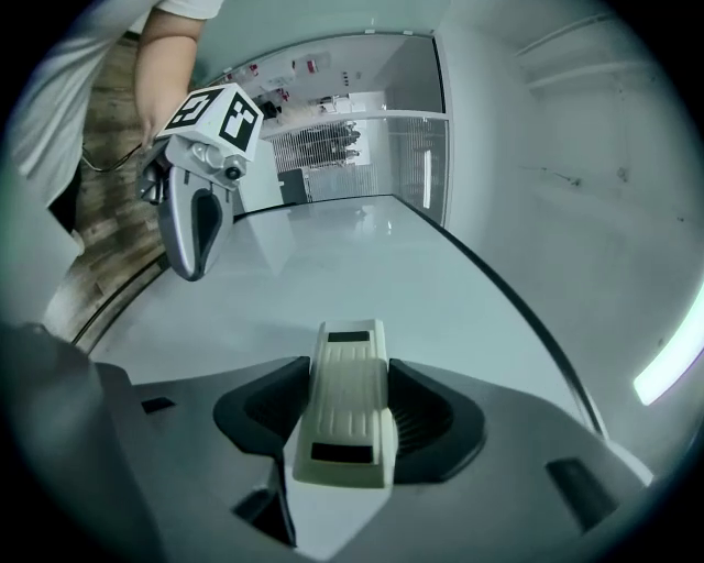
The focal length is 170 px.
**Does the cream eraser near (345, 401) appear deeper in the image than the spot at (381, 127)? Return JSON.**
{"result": false}

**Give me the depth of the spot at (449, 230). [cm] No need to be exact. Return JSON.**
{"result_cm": 162}

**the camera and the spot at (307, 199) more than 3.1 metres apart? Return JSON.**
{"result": false}

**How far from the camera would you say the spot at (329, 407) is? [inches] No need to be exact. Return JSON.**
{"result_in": 3}

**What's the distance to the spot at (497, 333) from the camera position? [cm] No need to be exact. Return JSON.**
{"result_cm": 13}

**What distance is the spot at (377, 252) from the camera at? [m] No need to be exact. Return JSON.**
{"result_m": 0.30}

